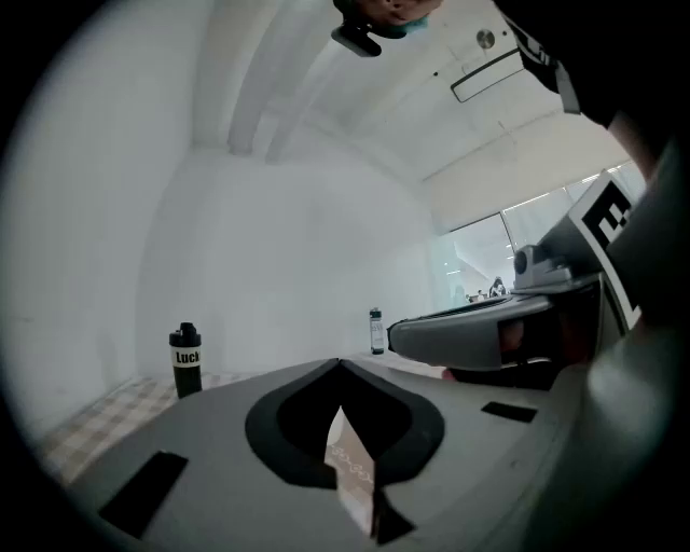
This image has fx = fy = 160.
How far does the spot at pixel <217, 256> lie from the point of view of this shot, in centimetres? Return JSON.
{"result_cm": 51.0}

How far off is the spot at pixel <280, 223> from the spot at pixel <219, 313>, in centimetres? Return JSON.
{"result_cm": 45.1}

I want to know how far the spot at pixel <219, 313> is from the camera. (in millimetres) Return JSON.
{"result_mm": 482}

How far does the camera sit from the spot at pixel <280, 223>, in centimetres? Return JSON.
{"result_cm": 69.4}

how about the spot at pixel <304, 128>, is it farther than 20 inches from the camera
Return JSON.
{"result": true}

